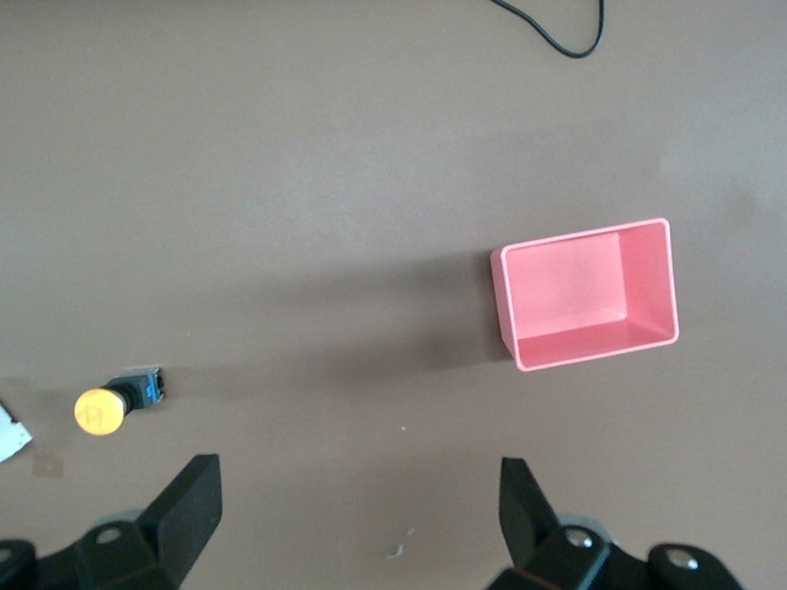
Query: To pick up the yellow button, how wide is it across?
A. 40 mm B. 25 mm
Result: A. 40 mm
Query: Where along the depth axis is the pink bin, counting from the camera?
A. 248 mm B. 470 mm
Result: B. 470 mm
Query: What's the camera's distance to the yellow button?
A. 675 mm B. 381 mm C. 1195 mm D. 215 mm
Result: B. 381 mm
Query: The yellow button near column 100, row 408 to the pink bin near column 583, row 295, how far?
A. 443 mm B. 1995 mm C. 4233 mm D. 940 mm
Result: A. 443 mm
